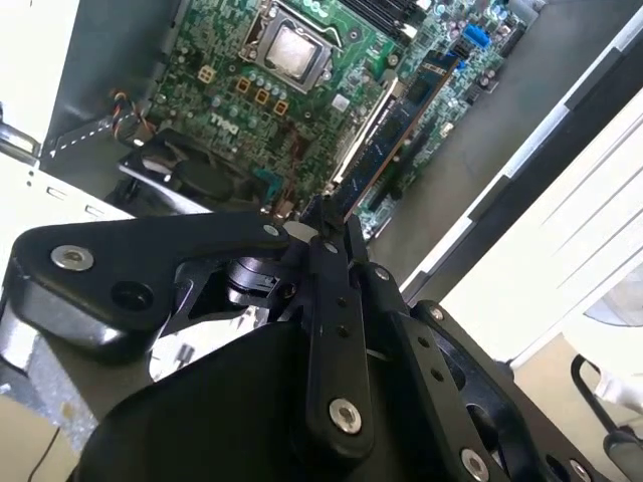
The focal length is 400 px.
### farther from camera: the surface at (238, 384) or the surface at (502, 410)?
the surface at (502, 410)

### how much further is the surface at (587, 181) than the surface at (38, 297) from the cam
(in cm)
33.9 cm

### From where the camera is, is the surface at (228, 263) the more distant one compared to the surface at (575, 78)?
nope

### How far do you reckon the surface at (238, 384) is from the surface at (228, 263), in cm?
4.1 cm

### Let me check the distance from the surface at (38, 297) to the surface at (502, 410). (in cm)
9.5 cm

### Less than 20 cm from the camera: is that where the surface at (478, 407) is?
yep

